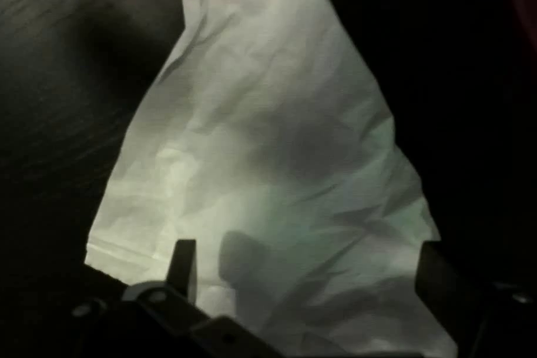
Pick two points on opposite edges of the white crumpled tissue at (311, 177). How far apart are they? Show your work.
True size ~ 12.6 cm
Edge pixels: (112, 172), (420, 181)
Size in the image = sqrt((420 - 112)**2 + (181 - 172)**2) = 308 px
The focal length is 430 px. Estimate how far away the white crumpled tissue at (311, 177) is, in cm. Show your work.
Distance from the camera = focal length * true size / size in the image = 430 * 12.6 / 308 = 17.6 cm
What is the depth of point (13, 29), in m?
0.176
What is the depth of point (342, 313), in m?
0.189
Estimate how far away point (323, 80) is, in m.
0.158
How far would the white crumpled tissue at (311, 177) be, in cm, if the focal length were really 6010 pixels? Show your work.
Distance from the camera = focal length * true size / size in the image = 6010 * 12.6 / 308 = 245.9 cm
